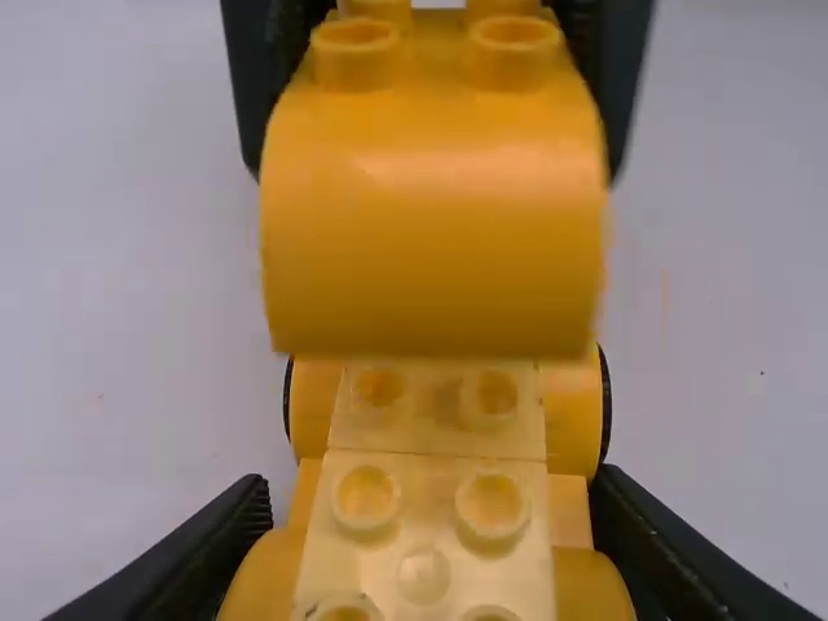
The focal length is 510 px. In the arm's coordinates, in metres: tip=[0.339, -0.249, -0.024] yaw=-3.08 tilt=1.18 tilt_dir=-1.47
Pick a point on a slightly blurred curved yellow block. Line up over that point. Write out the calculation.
Slightly blurred curved yellow block: at (434, 247)
Spot straight below the gripper: (427, 498)
Error right in the image ≈ 0.007 m
Error up in the image ≈ 0.000 m
Image right, in the arm's axes = (cos(yaw), sin(yaw)) = (cos(-3.08), sin(-3.08)) = (-0.998, -0.062)
Image up, in the arm's axes = (-sin(yaw), cos(yaw)) = (0.062, -0.998)
Move = error right × image right + error up × image up = 0.007 × (-0.998, -0.062) + 0.000 × (0.062, -0.998) = (-0.007, 0.000) m
Goal = tip + move = (0.339, -0.249) + (-0.007, 0.000) = (0.332, -0.249) m
Distance to move = √((-0.007)² + 0.000²) = 0.007 m
Already lined up (within 0.02 m)? 0.007 < 0.02, so yes
